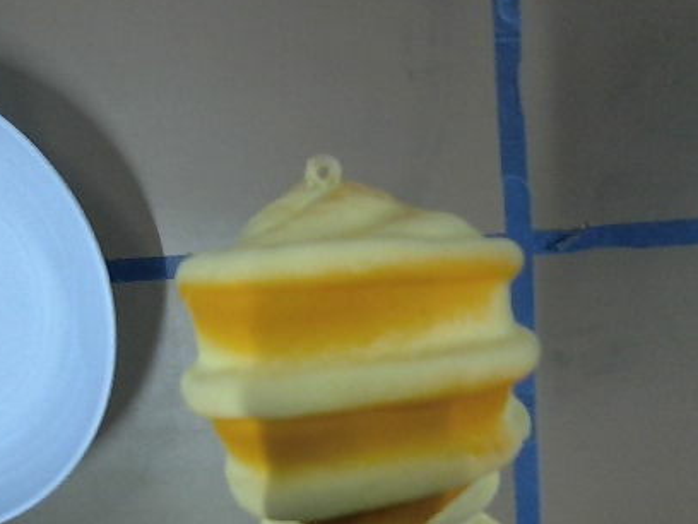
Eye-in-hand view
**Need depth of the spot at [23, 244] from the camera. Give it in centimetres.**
Depth: 33.0 centimetres.

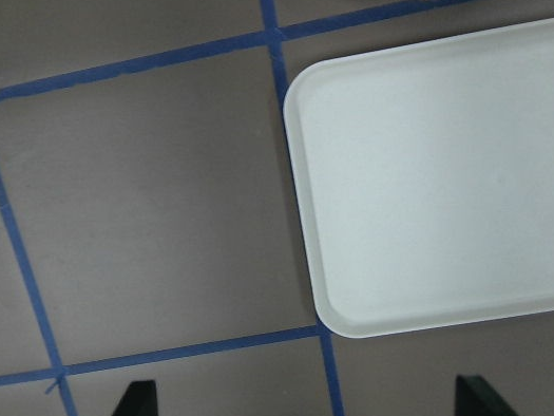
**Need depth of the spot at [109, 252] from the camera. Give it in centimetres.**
Depth: 40.6 centimetres.

